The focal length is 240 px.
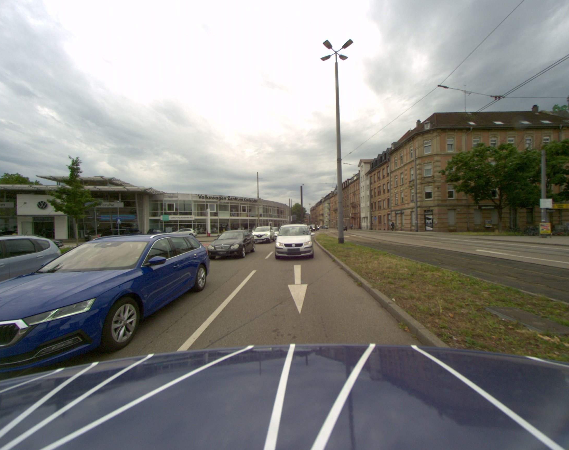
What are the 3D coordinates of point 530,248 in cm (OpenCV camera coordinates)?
(1460, 138, 1339)

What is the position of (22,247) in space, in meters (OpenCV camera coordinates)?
(-7.02, 0.60, 6.65)

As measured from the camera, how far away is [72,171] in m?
17.0

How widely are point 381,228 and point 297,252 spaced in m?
46.1

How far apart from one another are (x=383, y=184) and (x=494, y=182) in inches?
796

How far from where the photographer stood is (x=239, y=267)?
9.77 metres

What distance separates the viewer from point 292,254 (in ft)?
33.0

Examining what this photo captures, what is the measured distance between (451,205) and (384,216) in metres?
16.5

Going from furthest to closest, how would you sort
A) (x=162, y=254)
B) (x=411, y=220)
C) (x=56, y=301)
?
(x=411, y=220), (x=162, y=254), (x=56, y=301)

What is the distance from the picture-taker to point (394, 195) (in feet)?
147

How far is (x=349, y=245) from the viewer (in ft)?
53.5

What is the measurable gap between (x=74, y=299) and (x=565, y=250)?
2064 cm

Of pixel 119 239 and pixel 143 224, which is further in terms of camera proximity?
pixel 143 224

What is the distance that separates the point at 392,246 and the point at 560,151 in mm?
28399

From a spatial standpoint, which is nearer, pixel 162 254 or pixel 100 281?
pixel 100 281

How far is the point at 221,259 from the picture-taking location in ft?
41.0

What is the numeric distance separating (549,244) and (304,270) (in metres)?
18.6

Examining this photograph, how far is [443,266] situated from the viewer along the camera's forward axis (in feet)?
27.9

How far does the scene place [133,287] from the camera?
3.55m

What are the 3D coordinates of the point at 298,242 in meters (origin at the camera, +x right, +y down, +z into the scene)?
(0.64, 0.76, 10.36)

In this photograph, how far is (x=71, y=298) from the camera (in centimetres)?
293

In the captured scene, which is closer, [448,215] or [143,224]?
[448,215]

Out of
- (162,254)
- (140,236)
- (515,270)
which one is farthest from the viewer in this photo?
(140,236)
